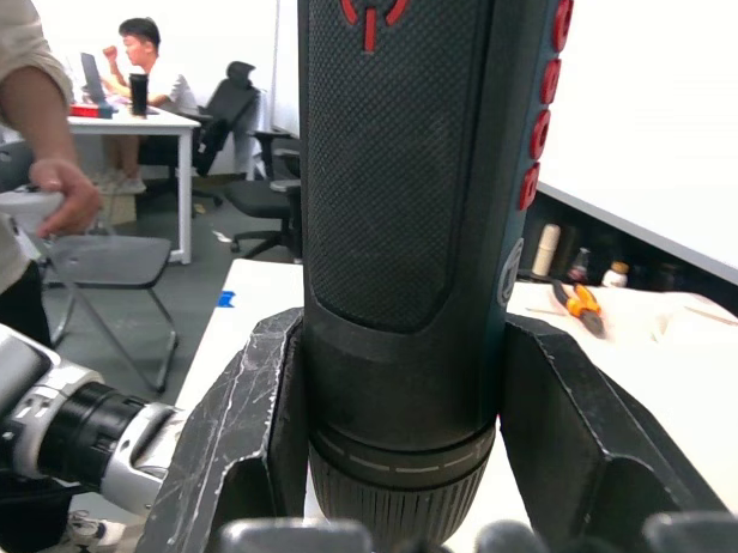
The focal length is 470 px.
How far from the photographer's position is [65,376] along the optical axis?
0.931ft

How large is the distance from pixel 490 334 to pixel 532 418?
0.049 ft

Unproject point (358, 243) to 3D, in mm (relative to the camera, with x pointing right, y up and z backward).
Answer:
(-1, 5, -67)

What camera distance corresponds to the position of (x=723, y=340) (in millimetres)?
583

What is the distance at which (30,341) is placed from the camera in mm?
295

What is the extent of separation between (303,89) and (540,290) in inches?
29.13

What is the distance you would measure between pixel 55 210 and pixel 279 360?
0.53m

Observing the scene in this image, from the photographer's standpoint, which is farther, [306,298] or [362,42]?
[306,298]

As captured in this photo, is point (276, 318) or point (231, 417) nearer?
point (231, 417)

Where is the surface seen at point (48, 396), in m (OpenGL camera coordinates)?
(-0.186, -0.070, -0.274)

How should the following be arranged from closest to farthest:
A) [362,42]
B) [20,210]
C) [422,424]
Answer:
[362,42] → [422,424] → [20,210]

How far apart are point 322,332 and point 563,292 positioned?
2.325ft

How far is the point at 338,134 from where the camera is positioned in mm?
64

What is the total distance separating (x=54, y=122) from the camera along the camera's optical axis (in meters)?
0.57

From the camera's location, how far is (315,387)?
0.272ft

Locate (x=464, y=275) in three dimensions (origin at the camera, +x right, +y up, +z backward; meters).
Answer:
(0.014, 0.000, -0.067)

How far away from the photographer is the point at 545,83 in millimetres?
61

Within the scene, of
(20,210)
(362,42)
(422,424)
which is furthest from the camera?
(20,210)

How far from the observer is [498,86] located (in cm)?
5.7

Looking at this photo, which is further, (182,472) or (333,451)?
(333,451)

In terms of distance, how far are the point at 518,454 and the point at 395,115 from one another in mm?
60

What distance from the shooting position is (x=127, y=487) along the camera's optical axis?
26.1 centimetres

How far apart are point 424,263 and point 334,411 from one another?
1.26 inches
